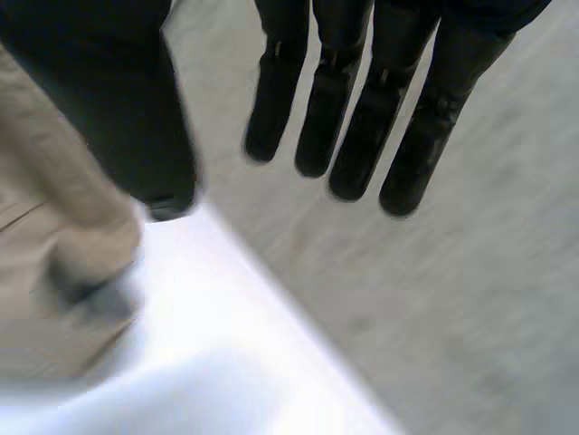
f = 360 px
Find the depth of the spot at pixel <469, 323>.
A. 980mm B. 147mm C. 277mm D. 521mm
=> D. 521mm
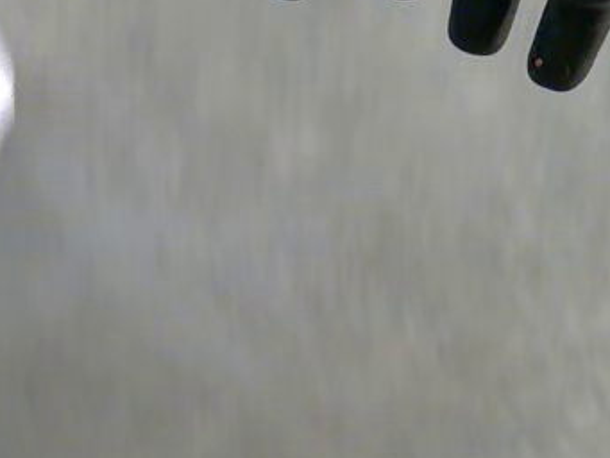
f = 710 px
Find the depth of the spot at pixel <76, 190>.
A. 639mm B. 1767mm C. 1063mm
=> A. 639mm
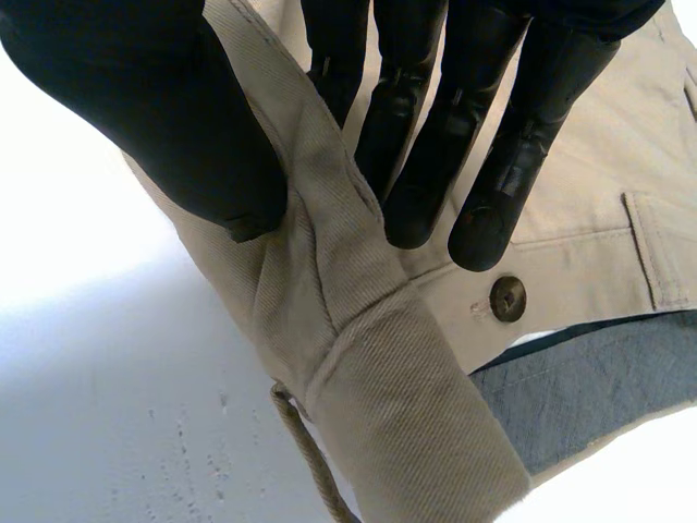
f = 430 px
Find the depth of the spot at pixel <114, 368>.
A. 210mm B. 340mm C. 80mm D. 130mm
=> D. 130mm
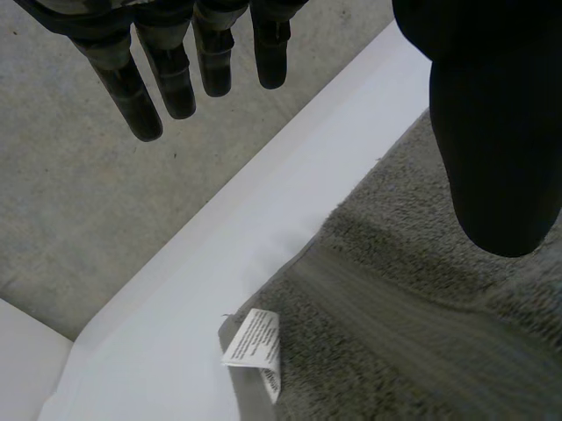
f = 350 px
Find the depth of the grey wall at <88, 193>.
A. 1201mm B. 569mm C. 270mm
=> B. 569mm
